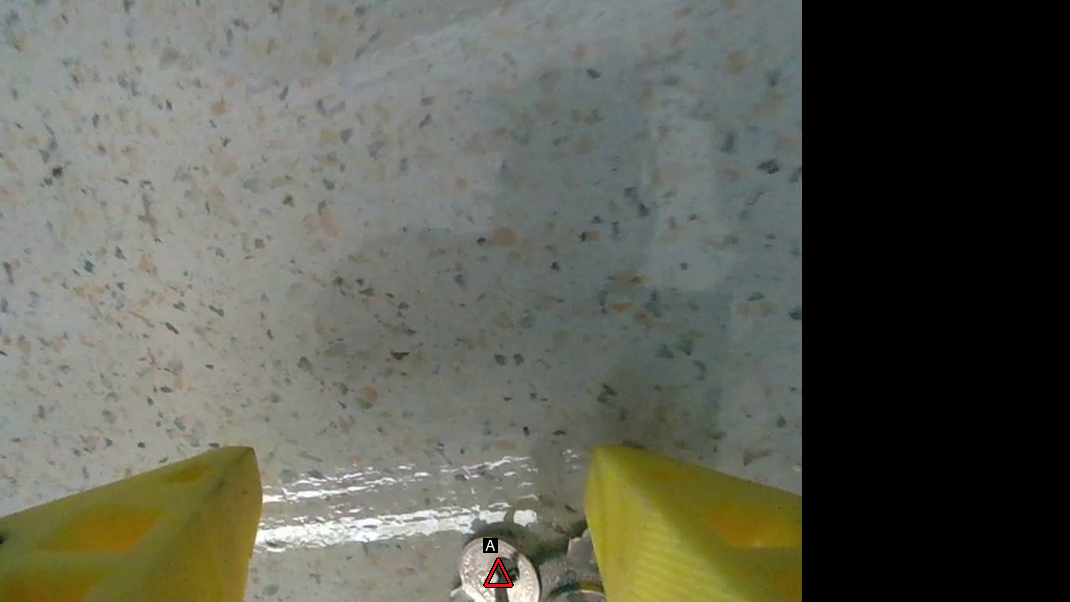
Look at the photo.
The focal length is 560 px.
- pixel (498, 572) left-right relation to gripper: Right.
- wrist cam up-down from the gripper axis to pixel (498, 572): Down by 3.1cm.
